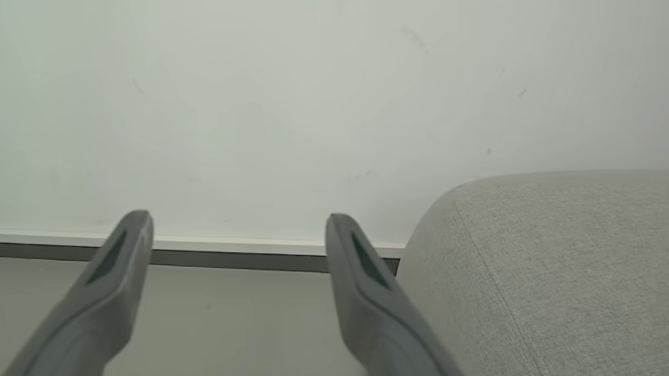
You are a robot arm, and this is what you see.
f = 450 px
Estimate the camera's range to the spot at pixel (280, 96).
27.6 in.

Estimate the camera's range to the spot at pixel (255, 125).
28.4 in.

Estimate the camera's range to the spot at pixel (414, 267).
19.3 in.

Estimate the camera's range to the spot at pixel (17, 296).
29.4 in.

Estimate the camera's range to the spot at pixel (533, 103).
28.2 in.

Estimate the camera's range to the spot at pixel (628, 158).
30.1 in.

